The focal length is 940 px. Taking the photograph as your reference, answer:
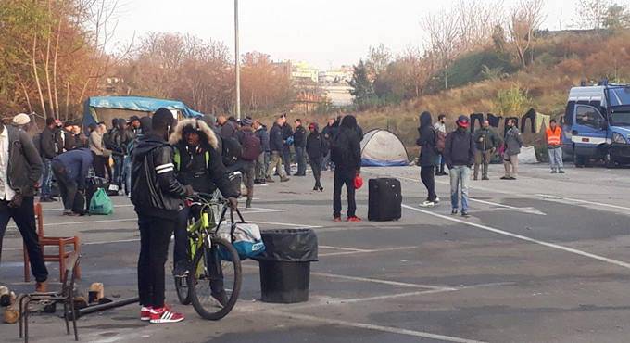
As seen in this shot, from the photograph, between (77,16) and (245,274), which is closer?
(245,274)

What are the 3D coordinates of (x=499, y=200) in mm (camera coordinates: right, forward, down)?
(3978, 20203, 628)

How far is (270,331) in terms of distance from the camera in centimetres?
801

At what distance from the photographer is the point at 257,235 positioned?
8.68 m

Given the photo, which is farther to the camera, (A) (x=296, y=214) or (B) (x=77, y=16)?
(B) (x=77, y=16)

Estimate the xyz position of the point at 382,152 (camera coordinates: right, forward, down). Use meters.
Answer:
(2.52, 35.16, -0.71)

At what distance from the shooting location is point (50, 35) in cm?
3794

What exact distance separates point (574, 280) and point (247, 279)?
3690 mm

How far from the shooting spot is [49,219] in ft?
57.6

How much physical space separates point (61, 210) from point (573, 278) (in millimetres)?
11591

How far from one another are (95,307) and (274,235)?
5.93ft

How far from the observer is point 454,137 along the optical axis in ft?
54.9

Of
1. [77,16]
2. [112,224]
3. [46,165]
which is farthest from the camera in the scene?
[77,16]

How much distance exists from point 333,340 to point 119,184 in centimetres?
1593

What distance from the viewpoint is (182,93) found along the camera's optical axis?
6544cm

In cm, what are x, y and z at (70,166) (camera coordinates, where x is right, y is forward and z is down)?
(-451, 1733, -9)

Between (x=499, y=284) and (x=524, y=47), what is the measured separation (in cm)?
5439

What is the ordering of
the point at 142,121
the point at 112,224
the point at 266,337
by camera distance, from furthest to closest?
the point at 112,224, the point at 142,121, the point at 266,337

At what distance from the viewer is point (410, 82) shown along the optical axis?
7331 centimetres

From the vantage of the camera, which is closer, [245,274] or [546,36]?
[245,274]

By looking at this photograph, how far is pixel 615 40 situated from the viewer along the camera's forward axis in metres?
56.9

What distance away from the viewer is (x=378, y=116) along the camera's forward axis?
56531 millimetres

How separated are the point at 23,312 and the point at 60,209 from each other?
1195 cm
